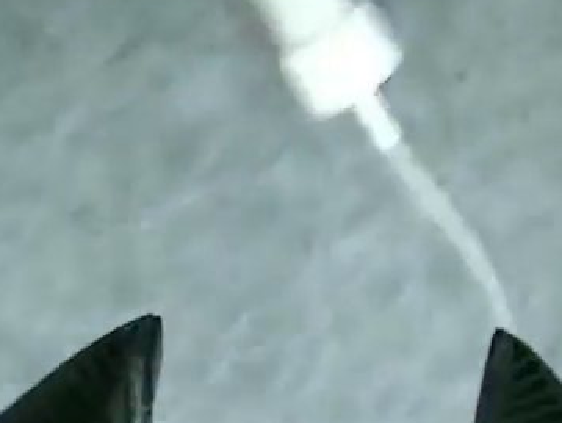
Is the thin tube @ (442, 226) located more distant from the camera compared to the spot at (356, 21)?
Yes

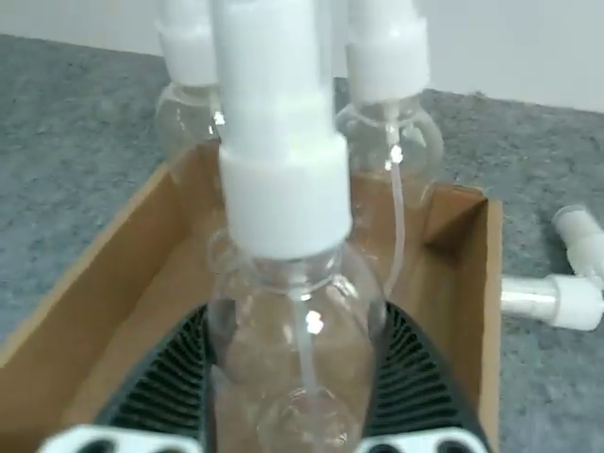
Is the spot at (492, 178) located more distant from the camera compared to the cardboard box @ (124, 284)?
Yes

